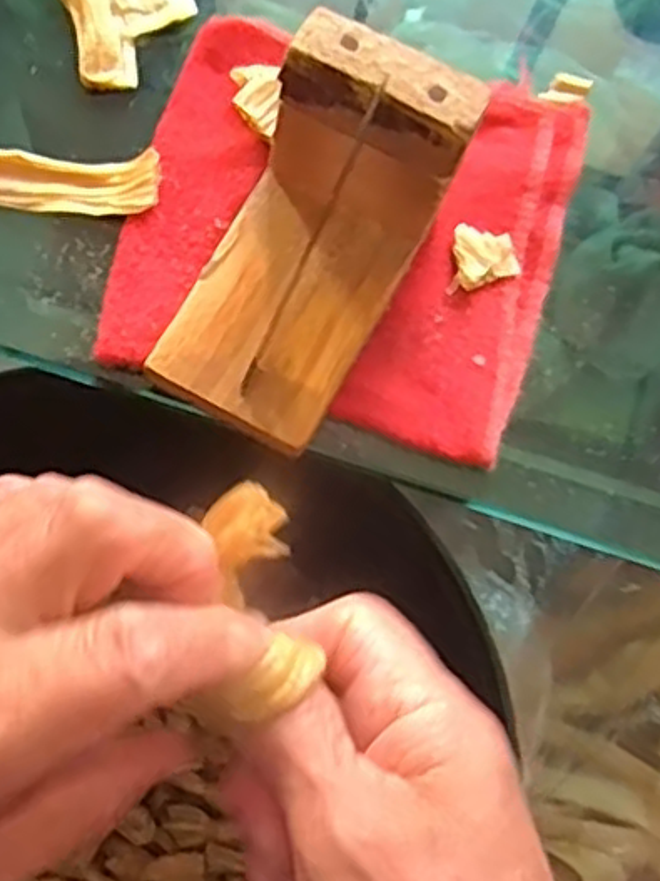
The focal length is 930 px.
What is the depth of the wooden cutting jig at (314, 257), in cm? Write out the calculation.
Endpoints: (402, 44), (229, 422)
Actual size ≈ 13.4 cm
Size in pixels = √((402 − 229)² + (422 − 44)²) = 416 px
Distance from the camera = focal length × actual size / size in pixels = 930 × 13.4 / 416 = 30.0 cm
